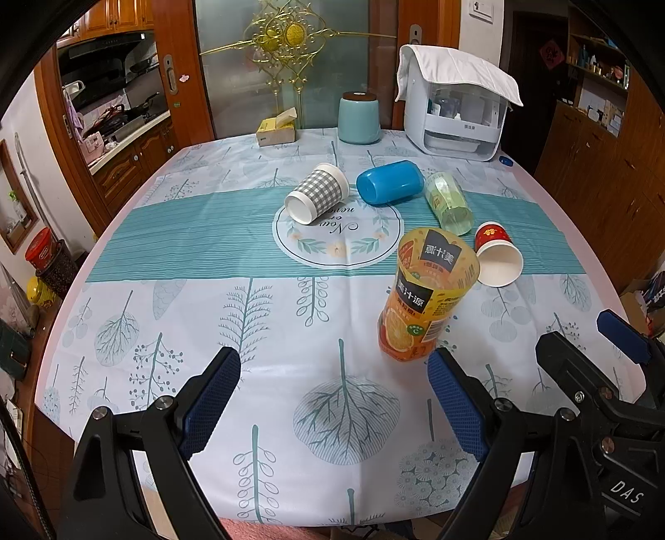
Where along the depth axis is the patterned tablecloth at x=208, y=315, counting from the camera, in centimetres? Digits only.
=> 28.9
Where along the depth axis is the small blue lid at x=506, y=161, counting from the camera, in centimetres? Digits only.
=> 58.6
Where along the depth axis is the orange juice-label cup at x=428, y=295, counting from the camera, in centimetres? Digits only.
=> 16.3
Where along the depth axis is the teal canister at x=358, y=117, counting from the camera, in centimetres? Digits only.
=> 54.3
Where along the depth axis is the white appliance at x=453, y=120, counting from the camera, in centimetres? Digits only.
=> 47.4
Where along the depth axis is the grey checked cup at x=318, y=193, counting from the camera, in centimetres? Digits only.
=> 35.3
